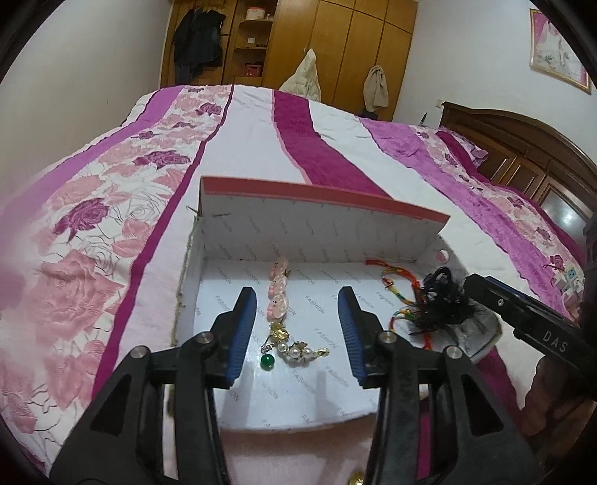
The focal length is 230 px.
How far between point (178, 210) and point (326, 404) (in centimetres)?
25.9

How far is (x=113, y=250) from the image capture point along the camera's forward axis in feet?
0.587

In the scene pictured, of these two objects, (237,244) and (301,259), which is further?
(301,259)

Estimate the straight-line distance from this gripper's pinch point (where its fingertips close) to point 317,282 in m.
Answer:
0.092

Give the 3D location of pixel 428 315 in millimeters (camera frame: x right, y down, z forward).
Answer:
(122, 71, 175)

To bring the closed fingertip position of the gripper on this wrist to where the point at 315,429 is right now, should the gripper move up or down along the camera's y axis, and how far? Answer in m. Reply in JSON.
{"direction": "down", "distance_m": 0.055}

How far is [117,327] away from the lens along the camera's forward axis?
13.1 cm

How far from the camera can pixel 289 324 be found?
176 millimetres

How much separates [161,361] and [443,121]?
2.244 meters

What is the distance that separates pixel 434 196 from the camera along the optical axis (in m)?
0.534

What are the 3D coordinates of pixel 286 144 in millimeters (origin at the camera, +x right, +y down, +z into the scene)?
(-22, -264, 609)

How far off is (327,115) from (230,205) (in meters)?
1.004

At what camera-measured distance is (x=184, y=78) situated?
206.2 cm

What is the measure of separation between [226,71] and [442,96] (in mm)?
2427

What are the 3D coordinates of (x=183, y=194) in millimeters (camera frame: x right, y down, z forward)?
(-155, -60, 288)

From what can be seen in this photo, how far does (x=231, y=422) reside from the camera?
0.344ft

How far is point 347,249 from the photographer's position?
0.245 meters

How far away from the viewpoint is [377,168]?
0.602 metres

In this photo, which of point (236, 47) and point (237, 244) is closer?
point (237, 244)

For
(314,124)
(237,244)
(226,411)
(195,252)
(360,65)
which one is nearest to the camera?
(226,411)

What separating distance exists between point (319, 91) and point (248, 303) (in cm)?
253.6

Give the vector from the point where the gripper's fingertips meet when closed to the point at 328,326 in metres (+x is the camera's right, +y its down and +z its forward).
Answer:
(0.029, 0.039, 0.050)

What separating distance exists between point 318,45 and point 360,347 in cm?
265.1

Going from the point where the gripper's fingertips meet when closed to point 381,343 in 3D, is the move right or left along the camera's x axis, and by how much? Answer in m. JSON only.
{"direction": "right", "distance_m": 0.031}

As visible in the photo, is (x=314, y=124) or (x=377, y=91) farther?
(x=377, y=91)

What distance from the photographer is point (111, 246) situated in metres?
0.182

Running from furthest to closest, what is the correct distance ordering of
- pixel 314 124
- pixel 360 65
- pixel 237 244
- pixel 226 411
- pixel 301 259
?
pixel 360 65 → pixel 314 124 → pixel 301 259 → pixel 237 244 → pixel 226 411
